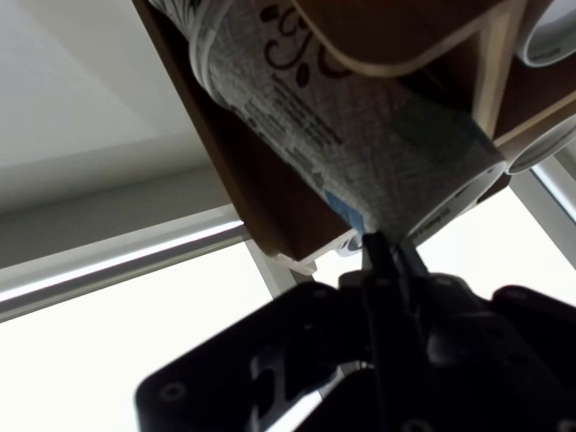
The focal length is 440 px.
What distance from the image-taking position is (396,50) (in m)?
0.122

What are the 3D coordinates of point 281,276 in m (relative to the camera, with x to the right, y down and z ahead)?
(-0.013, 0.133, 0.966)

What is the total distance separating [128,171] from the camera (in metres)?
0.851

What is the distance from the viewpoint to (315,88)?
0.164m

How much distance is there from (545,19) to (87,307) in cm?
85.8

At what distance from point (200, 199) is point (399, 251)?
77.1 cm

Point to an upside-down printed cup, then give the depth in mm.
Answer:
[356, 132], 160 mm

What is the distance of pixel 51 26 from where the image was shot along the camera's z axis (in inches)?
22.04

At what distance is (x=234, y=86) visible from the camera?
0.595 feet

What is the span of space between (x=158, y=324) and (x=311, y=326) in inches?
31.91

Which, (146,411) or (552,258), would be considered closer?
(146,411)

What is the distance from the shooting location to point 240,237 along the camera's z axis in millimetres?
966

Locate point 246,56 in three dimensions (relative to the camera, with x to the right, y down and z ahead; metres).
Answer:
(-0.016, -0.063, 0.174)

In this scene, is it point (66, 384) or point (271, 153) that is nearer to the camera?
point (271, 153)

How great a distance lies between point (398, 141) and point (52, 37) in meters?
0.571

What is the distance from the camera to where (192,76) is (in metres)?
0.239

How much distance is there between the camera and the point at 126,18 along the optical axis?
0.593m

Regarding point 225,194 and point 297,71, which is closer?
point 297,71
